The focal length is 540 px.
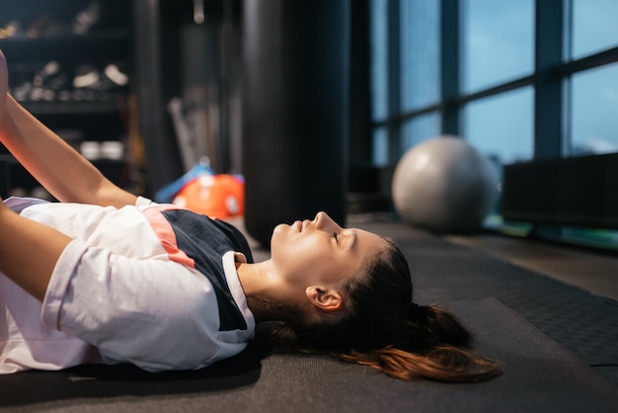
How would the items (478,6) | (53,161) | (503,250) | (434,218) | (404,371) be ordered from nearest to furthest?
(404,371) < (53,161) < (503,250) < (434,218) < (478,6)

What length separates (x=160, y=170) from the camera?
14.8 ft

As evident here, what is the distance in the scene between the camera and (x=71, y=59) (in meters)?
5.07

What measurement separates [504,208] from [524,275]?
1248 millimetres

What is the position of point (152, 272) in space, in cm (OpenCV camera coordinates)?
(-27, 11, 91)

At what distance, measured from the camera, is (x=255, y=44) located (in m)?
2.39

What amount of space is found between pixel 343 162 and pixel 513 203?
1.20 meters

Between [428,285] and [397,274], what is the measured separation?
0.83 meters

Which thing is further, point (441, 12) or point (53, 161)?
point (441, 12)

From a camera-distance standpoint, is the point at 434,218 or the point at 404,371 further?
the point at 434,218

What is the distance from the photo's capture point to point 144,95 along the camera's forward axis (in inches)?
178

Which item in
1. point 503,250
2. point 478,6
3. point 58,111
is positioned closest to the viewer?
point 503,250

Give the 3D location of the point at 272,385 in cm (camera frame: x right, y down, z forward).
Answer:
(-6, 31, 94)

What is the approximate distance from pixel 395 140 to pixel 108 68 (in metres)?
2.77

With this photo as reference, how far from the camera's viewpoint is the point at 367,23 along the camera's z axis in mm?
5758

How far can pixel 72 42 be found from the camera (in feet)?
16.1

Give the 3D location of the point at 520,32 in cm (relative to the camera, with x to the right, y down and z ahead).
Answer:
(133, -109, 337)

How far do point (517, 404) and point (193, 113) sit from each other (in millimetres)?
4733

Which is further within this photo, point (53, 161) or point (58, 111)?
point (58, 111)

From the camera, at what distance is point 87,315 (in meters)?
0.86

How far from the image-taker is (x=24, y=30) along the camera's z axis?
489 cm

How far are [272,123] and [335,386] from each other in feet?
5.15

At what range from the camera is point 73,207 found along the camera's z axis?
1.14 meters
